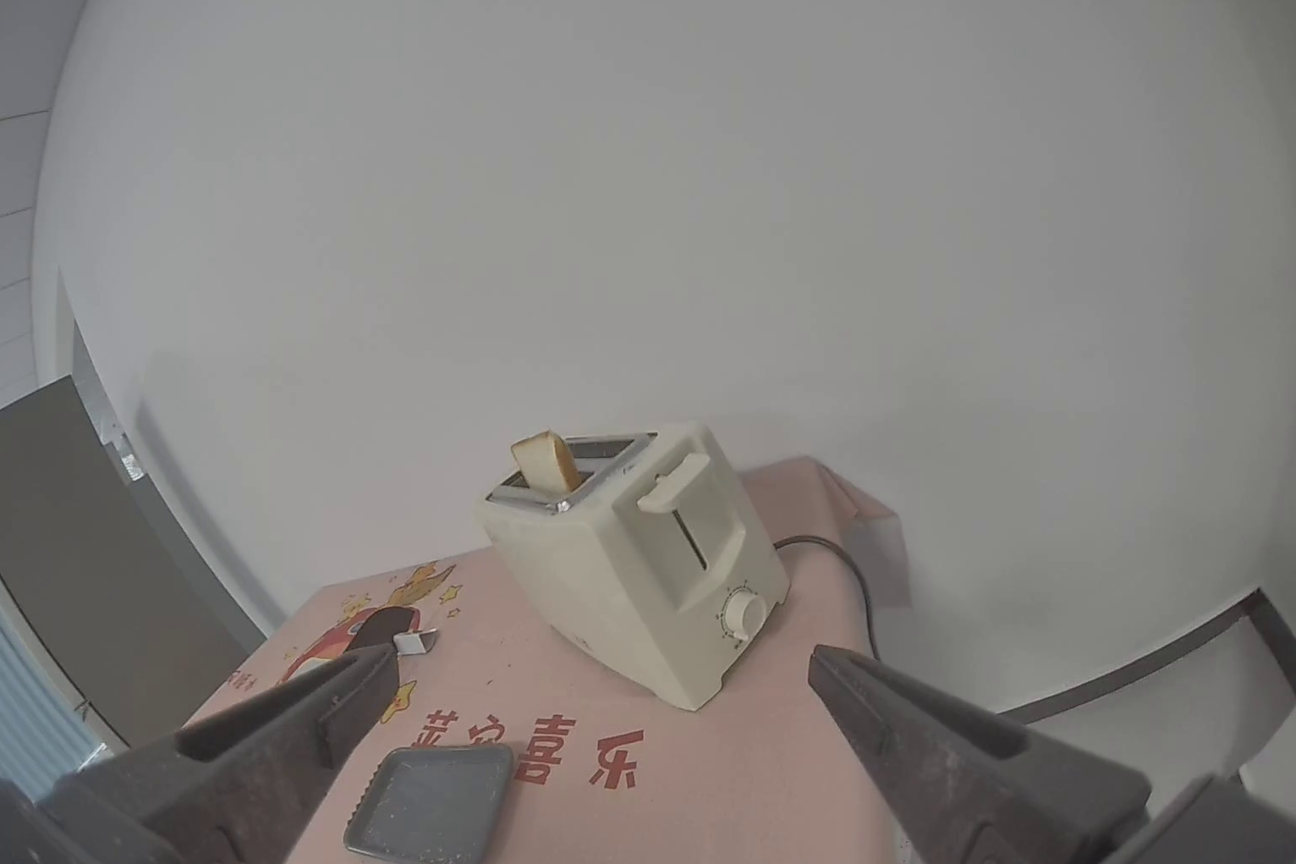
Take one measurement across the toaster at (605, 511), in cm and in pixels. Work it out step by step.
True size ≈ 21.1 cm
Endpoints: (515, 446), (762, 626)
Apparent size = sqrt((762 - 515)^2 + (626 - 446)^2) = 306 px
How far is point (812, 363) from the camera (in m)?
0.440
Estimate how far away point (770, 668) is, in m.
0.263
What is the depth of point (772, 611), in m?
0.310
